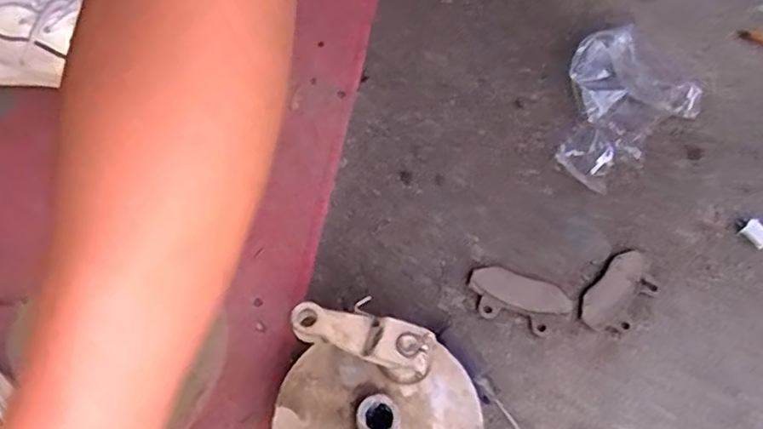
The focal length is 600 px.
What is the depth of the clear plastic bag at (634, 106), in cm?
49.9
